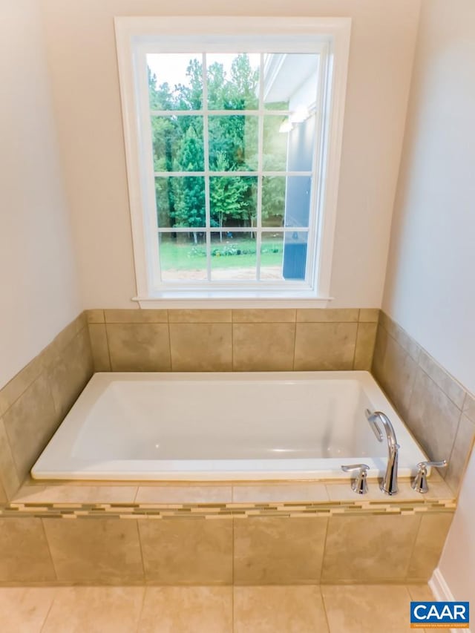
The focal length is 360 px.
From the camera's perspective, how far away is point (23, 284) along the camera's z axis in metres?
1.40

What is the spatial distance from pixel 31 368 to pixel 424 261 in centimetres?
169

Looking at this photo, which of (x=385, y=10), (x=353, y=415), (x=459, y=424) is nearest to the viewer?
(x=459, y=424)

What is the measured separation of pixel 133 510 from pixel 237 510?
383 millimetres

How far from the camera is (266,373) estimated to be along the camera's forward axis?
6.77ft

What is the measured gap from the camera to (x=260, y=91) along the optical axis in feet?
5.70

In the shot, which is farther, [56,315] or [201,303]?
[201,303]

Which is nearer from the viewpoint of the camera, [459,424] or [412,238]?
[459,424]

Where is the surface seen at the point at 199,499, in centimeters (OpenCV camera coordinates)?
(-14, 68, 133)

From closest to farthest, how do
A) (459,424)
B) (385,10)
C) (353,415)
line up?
(459,424)
(385,10)
(353,415)

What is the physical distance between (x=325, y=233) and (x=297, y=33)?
877 millimetres

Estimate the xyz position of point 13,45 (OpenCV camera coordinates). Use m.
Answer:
(-0.83, -1.00, 1.32)

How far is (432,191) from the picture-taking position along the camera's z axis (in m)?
1.45

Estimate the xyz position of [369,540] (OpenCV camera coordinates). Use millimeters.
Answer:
(513, 867, 1379)

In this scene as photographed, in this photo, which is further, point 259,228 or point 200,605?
point 259,228

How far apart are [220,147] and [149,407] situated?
144 cm

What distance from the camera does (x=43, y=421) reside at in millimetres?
1543

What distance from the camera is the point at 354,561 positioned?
142 centimetres

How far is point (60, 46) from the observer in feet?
5.11

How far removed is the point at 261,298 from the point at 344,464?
91 centimetres

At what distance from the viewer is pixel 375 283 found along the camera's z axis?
6.40ft

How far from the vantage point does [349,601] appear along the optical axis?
4.61 feet

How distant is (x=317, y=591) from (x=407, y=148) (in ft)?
6.43
